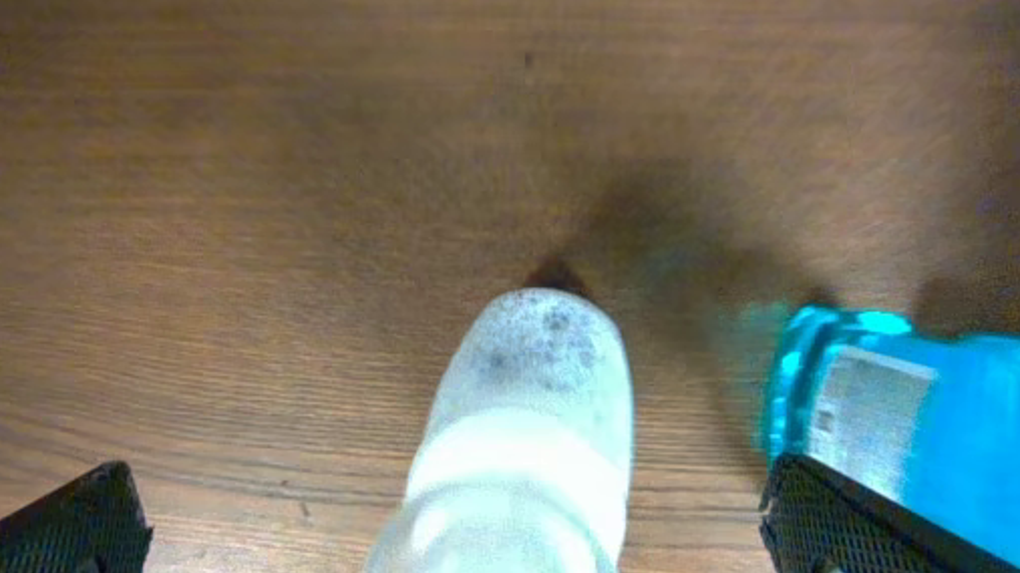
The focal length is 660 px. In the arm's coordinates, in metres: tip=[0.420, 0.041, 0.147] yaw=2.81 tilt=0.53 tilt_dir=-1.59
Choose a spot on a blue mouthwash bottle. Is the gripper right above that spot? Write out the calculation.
Blue mouthwash bottle: pixel (958, 423)
Where the gripper would land: (485, 449)
Offset right in the picture ~ 0.090 m
Offset up in the picture ~ 0.005 m
Picture right, in the arm's axes = (cos(yaw), sin(yaw)) = (cos(2.81), sin(2.81)) = (-0.946, 0.326)
Picture up, in the arm's axes = (-sin(yaw), cos(yaw)) = (-0.326, -0.946)
Move = offset right * picture right + offset up * picture up = 0.090 * (-0.946, 0.326) + 0.005 * (-0.326, -0.946) = (-0.087, 0.025) m
Goal = tip + move = (0.420, 0.041) + (-0.087, 0.025) = (0.333, 0.066) m
Length of the move = sqrt((-0.087)**2 + 0.025**2) = 0.091 m
Lined up (within 0.02 m)? 0.091 >= 0.02, so no
